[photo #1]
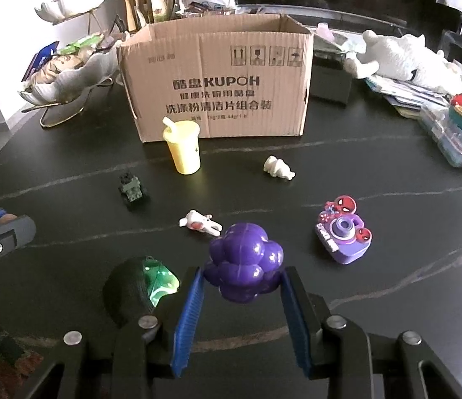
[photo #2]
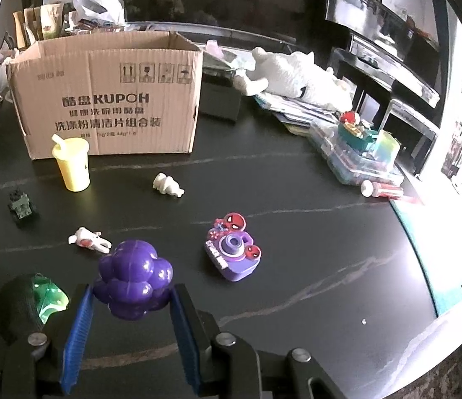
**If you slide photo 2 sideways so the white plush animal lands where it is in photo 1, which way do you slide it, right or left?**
right

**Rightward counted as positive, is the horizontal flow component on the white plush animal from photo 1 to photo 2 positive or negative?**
negative

